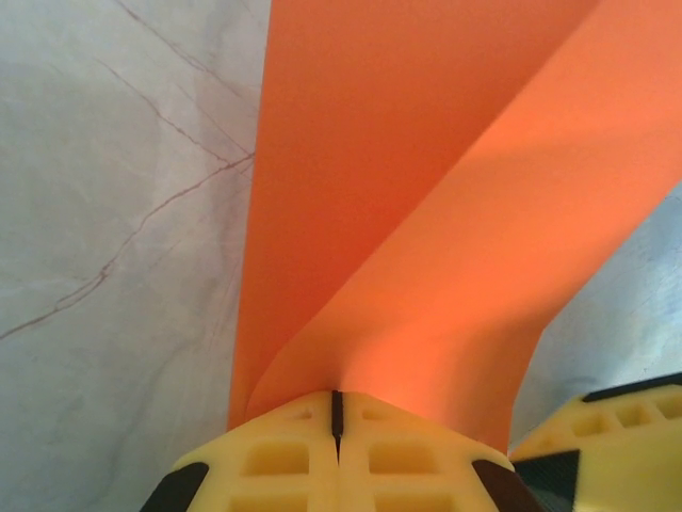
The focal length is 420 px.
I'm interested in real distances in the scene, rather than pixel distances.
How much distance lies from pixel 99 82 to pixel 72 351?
0.041 metres

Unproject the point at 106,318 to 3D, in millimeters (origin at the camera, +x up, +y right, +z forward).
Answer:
(-10, -36, 66)

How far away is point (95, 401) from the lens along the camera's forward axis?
0.223ft

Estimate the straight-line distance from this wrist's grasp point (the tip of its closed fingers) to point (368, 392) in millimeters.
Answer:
10

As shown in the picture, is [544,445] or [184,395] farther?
[544,445]

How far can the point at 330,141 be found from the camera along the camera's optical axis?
8.1cm

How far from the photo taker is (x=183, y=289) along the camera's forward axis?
0.236 ft

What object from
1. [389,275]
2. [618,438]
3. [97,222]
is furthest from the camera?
[618,438]

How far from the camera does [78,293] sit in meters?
0.063

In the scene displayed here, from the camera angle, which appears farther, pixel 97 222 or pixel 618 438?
pixel 618 438

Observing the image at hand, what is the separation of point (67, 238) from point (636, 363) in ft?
0.734

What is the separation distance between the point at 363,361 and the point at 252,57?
6.6cm

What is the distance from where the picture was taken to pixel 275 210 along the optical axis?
7.8 centimetres

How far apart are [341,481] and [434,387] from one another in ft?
0.204

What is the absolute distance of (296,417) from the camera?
7.7cm

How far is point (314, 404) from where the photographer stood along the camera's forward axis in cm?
8.2

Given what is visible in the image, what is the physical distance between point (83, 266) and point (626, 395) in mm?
151

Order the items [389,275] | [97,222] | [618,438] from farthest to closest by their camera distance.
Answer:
[618,438] → [389,275] → [97,222]

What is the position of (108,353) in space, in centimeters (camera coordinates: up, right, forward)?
(-1.6, -3.7, 6.7)

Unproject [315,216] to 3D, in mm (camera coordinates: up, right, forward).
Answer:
(8, -4, 82)

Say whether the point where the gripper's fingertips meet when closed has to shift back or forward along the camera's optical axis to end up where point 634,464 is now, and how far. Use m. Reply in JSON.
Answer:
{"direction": "forward", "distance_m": 0.020}

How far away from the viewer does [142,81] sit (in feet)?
0.204

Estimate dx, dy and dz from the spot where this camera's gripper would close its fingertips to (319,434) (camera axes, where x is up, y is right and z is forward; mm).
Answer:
(5, -3, -22)

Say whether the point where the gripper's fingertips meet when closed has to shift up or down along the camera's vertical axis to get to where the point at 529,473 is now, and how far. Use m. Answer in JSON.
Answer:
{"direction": "down", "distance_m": 0.028}

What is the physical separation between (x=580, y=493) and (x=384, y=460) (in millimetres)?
86

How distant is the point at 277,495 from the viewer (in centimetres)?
5.6

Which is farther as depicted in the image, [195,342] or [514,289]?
[514,289]
